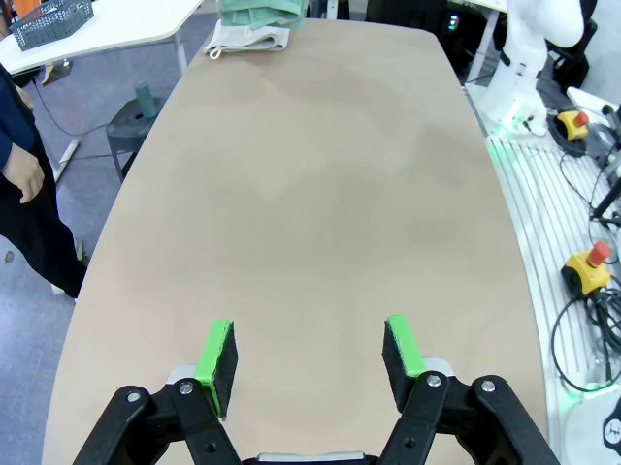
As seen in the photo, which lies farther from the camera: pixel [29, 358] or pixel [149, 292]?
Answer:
Pixel [29, 358]
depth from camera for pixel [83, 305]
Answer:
Approximately 38.5 cm
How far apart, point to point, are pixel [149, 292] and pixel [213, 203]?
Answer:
Approximately 15.0 cm
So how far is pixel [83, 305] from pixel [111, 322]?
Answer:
Approximately 5.2 cm
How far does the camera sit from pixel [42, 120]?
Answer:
Approximately 201.0 cm
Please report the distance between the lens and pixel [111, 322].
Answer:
Approximately 37.6 cm
